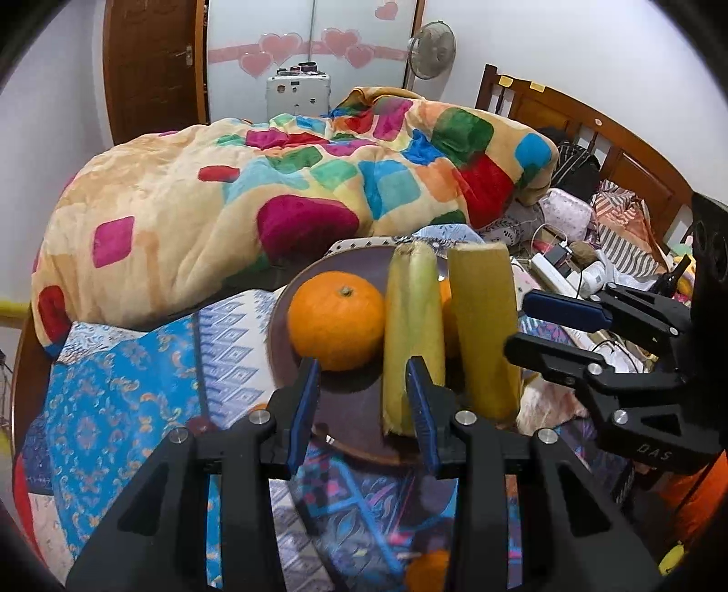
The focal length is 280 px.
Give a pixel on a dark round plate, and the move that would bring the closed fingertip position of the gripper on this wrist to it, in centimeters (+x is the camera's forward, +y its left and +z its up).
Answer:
(353, 412), offset (3.6, 0.7, -4.1)

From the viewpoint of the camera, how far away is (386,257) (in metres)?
0.27

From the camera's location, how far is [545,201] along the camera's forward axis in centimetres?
75.8

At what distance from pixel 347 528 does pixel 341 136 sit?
946 mm

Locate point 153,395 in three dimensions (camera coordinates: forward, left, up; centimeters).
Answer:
(15.7, 16.2, -7.8)

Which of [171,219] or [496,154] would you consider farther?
[496,154]

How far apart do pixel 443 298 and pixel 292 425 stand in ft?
0.40

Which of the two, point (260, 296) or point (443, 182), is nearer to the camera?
point (260, 296)

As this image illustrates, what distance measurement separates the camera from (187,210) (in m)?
0.36

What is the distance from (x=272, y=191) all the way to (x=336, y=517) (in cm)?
37.9

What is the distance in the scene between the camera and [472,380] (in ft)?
0.47

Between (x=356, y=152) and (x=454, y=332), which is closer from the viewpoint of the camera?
(x=454, y=332)

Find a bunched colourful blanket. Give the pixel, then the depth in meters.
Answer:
[273,196], 0.356 meters

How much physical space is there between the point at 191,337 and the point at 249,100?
186.9 cm

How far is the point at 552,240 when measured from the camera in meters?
0.74

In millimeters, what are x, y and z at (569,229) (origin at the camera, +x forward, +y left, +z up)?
(711, -663, 209)

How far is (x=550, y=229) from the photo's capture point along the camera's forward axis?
765mm

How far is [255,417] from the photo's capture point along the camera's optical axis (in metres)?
0.07

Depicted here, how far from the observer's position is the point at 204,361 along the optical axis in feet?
0.62

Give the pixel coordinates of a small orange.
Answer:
(428, 569)
